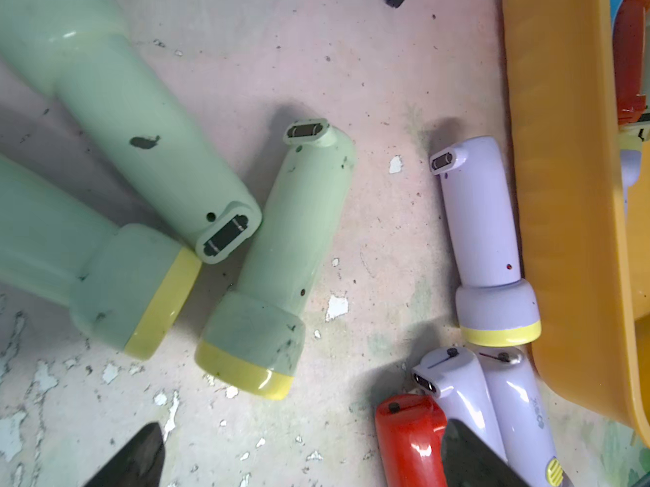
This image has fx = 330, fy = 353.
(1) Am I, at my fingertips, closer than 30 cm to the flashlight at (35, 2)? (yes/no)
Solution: yes
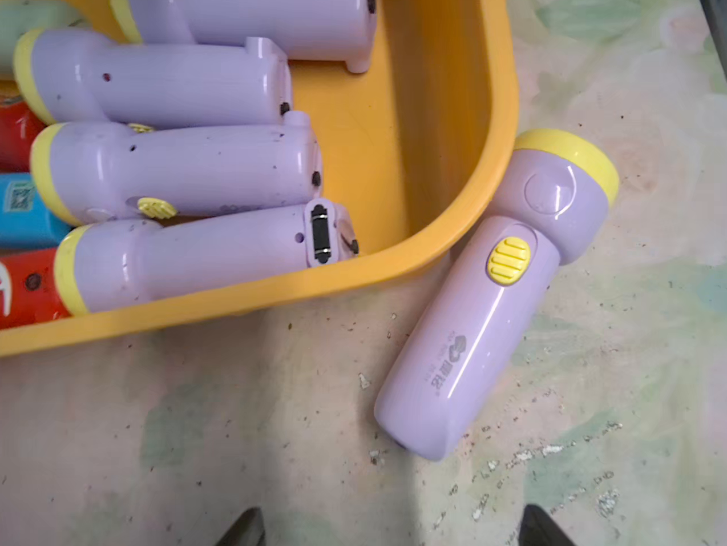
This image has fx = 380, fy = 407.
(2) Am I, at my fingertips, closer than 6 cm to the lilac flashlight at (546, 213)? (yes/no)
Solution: no
